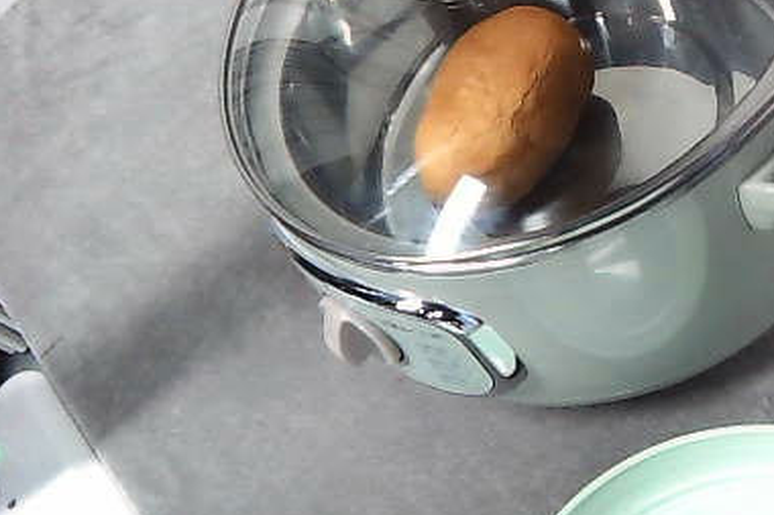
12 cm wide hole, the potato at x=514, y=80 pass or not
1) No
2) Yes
2
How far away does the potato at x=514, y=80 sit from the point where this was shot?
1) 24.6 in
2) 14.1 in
2
